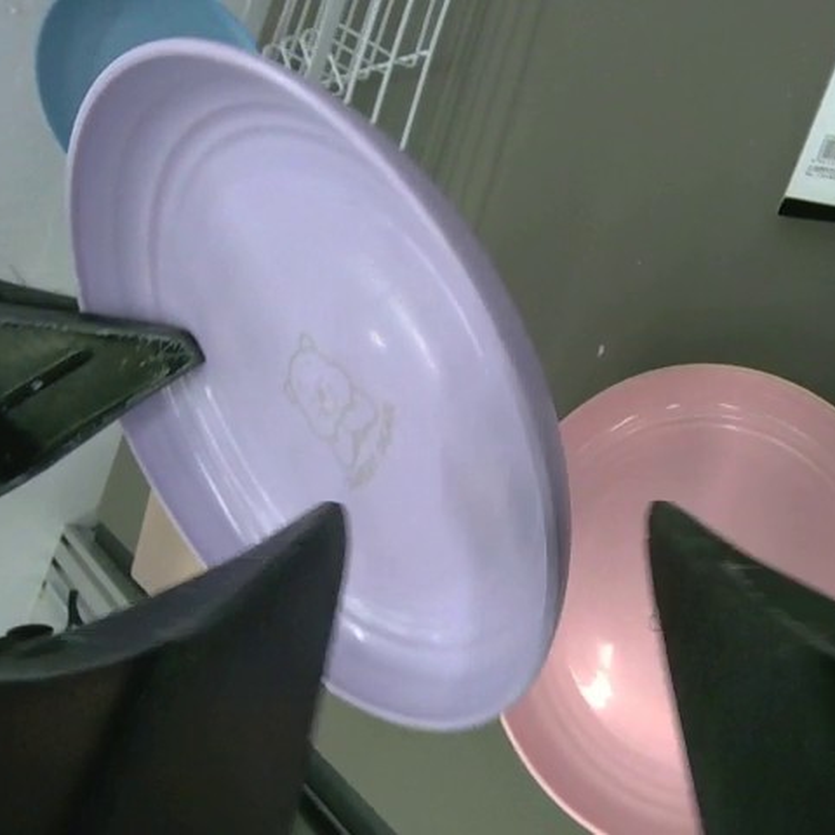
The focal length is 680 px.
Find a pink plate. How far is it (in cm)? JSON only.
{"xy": [734, 444], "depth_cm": 29.5}
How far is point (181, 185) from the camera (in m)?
0.198
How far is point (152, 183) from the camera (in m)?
0.201
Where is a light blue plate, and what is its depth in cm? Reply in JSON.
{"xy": [86, 33], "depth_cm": 53.3}
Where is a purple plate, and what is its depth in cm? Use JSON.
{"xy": [247, 216], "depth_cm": 19.4}
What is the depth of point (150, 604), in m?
0.090
